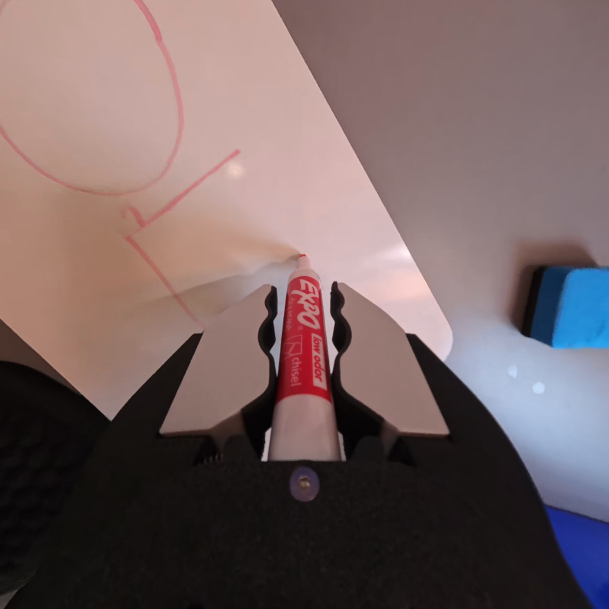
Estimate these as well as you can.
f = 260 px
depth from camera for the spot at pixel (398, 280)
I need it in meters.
0.166 m or so.
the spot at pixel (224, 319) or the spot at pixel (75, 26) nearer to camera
The spot at pixel (224, 319) sits closer.
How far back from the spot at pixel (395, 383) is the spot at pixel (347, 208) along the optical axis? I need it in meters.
Depth difference is 0.079 m.
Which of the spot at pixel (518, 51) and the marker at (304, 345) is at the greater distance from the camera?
My answer is the spot at pixel (518, 51).
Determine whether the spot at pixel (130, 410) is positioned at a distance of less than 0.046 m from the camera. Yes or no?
no
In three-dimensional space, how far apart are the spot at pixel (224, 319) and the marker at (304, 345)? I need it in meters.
Around 0.036 m, point to point.
